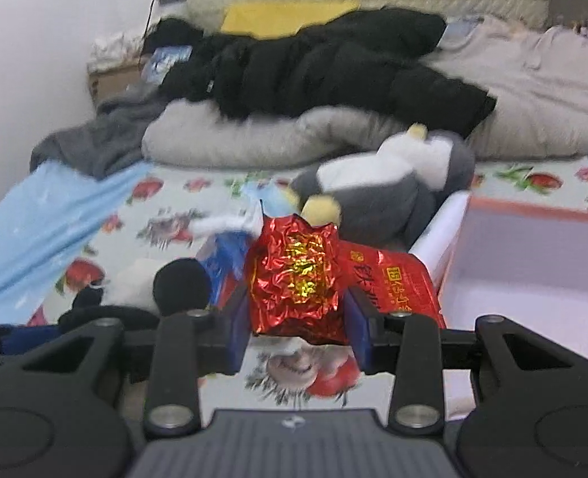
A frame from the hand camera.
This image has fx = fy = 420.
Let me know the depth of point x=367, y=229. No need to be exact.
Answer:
52 centimetres
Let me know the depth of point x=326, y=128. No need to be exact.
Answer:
75 centimetres
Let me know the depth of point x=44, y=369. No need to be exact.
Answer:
7 centimetres
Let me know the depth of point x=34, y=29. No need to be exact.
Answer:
136 centimetres
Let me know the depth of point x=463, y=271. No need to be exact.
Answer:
51 centimetres
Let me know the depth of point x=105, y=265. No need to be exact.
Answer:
62 centimetres
